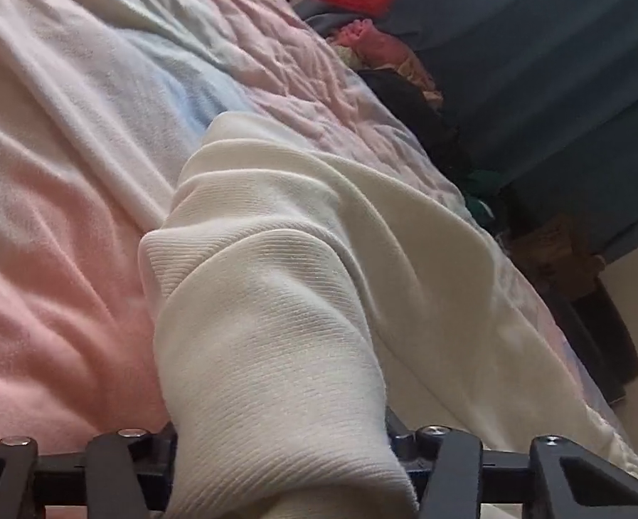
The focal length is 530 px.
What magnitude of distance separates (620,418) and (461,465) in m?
2.008

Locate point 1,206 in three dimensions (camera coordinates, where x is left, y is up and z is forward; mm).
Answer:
(133, 23, 197)

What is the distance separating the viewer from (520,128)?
5.919 feet

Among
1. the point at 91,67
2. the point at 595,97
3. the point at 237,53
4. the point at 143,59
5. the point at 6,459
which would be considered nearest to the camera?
the point at 6,459

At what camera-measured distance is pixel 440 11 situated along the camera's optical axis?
5.105 feet

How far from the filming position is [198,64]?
404 mm

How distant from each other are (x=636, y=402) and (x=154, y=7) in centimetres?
197.4

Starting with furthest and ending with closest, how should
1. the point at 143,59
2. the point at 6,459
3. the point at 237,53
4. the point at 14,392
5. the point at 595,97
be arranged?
the point at 595,97 → the point at 237,53 → the point at 143,59 → the point at 14,392 → the point at 6,459

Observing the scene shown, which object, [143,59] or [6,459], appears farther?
[143,59]

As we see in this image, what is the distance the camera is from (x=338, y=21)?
1.477 m

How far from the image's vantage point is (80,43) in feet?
0.927

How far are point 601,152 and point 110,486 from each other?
2161mm

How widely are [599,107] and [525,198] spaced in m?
0.472

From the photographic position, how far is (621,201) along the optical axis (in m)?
1.983

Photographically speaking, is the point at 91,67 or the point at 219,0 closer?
the point at 91,67

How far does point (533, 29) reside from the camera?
62.90 inches

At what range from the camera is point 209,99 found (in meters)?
0.390

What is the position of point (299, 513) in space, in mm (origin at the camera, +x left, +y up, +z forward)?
(3, -48, 93)

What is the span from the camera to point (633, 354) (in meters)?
1.764

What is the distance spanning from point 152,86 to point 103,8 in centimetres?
8.9

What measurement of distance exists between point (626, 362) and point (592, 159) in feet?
2.575

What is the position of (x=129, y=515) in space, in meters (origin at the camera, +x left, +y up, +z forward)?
(0.028, -0.038, 0.070)

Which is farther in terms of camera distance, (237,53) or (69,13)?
(237,53)
